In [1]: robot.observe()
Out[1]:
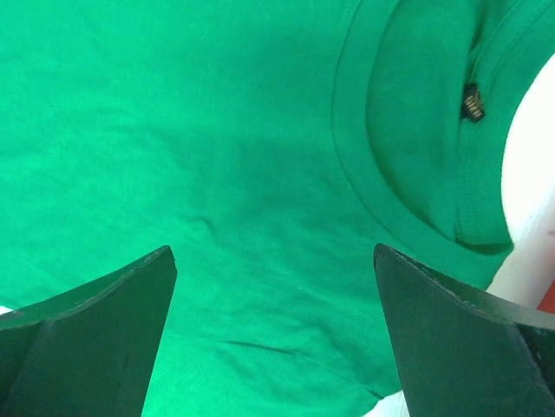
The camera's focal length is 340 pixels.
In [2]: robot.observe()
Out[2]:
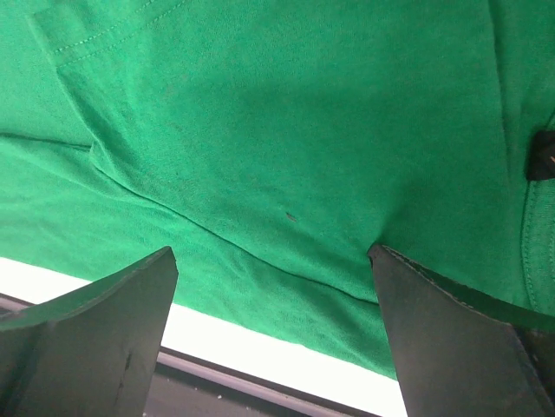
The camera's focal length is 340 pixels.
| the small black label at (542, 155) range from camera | 4.7 inches |
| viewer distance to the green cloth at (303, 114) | 5.6 inches |
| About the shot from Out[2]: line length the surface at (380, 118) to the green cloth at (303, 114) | 1.2 inches |
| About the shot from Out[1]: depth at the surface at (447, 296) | 3.5 inches |
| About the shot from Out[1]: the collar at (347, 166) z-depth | 7.6 inches |
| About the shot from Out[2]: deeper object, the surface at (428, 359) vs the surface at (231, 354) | the surface at (231, 354) |
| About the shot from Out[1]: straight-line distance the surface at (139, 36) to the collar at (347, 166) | 5.8 inches |
